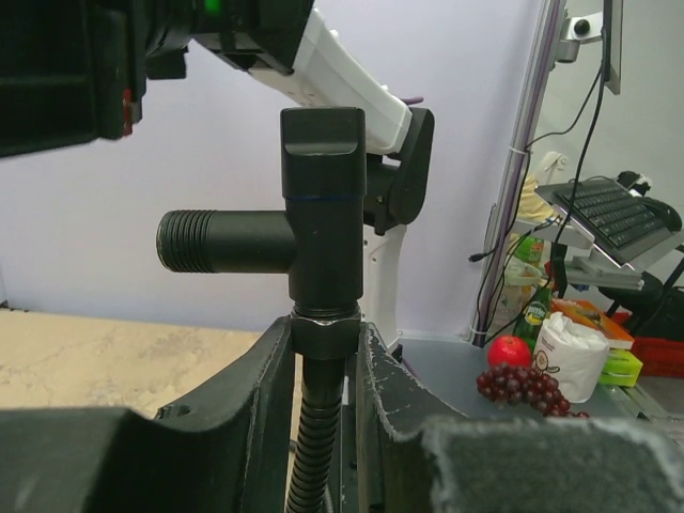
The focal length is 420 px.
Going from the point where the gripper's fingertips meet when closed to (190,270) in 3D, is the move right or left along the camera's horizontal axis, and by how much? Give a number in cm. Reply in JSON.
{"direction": "left", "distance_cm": 4.3}

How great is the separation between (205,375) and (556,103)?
1.884m

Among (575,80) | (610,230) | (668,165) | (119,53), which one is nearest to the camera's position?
(119,53)

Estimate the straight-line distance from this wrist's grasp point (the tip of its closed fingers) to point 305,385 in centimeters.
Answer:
2.1

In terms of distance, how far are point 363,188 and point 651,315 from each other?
6.561ft

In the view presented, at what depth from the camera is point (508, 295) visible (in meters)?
0.914

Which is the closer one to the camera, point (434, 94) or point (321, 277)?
point (321, 277)

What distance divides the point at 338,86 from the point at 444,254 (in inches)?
22.71

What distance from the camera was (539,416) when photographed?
0.687 metres

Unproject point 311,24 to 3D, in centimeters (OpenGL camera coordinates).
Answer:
(-2.8, 17.4, -30.6)

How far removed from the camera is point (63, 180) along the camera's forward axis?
82.2 cm

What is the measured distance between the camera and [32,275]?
0.894 m

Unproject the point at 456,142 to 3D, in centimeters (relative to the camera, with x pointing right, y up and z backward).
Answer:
(20.6, 22.4, -79.3)

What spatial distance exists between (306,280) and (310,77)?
245 millimetres

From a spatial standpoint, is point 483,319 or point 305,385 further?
point 483,319

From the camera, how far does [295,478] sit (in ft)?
0.486

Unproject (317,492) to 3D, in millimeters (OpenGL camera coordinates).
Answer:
(-11, -82, -147)

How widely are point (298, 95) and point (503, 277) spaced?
0.675 metres

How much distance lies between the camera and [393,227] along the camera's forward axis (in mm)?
478

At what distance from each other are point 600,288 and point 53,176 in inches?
60.44

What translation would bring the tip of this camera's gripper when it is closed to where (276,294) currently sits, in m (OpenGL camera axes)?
(-0.149, -0.050, -0.757)

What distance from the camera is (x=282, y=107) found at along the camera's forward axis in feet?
2.530

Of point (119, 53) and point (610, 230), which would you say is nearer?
point (119, 53)

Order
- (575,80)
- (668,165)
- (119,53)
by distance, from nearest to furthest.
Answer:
(119,53)
(575,80)
(668,165)

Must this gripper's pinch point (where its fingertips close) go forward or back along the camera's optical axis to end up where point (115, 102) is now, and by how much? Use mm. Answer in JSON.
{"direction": "forward", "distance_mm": 21}

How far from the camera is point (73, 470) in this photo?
1.22 inches

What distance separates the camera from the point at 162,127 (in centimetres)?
78.6
